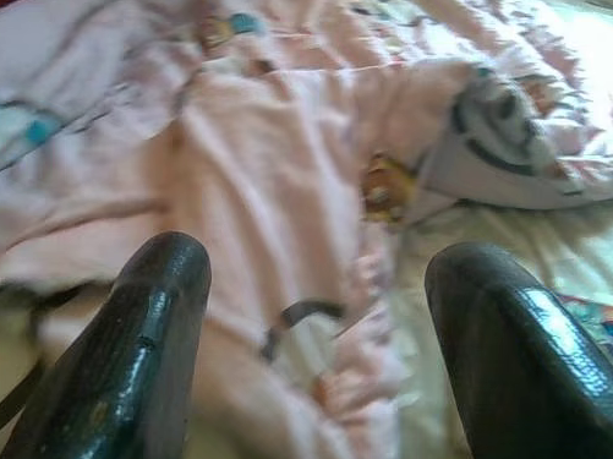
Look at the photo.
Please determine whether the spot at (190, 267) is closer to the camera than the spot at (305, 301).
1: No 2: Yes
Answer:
2
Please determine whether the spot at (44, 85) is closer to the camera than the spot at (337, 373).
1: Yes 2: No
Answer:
2
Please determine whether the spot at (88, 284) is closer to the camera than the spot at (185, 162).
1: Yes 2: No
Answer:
1
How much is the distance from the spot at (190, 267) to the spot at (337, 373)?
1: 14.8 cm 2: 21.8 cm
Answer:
2
